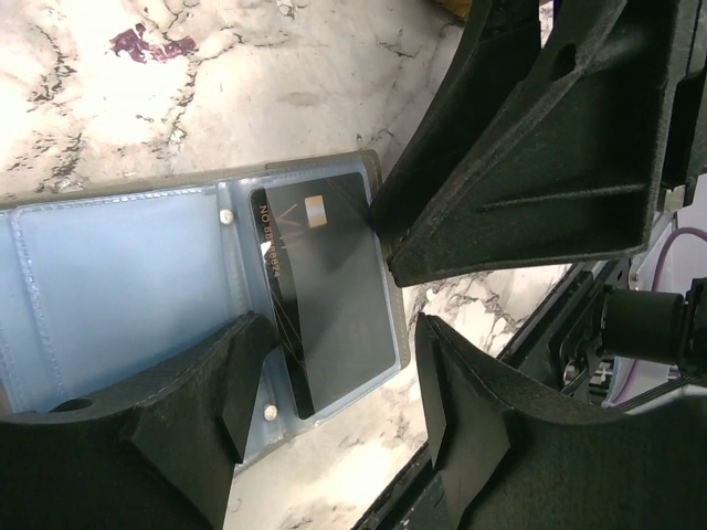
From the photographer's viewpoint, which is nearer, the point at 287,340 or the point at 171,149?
the point at 171,149

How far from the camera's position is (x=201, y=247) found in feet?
0.45

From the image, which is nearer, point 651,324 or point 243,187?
point 243,187

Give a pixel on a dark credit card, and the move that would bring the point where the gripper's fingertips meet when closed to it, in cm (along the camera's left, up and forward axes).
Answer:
(326, 298), offset (0.5, 0.8, 1.6)

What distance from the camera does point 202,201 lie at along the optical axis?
0.14 metres

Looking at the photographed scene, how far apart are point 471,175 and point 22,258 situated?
4.73 inches

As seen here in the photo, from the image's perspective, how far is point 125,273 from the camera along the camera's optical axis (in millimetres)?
121

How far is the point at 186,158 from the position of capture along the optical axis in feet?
0.45

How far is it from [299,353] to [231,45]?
10.9 cm

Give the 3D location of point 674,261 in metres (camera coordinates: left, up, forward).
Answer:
(-0.453, 0.013, 0.611)

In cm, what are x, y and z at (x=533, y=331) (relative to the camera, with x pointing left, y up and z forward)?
(-13.3, -4.6, 32.6)

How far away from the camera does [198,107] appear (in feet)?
0.45

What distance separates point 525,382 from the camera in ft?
0.28

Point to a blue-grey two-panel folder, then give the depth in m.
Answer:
(122, 277), 0.120 m

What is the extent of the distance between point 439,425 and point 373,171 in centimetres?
11.7

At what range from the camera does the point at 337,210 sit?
6.59 inches

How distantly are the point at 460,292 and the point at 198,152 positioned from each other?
16.4 cm

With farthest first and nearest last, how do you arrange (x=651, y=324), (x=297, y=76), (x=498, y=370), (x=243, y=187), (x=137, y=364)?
(x=651, y=324), (x=297, y=76), (x=243, y=187), (x=137, y=364), (x=498, y=370)

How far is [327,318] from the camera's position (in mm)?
166
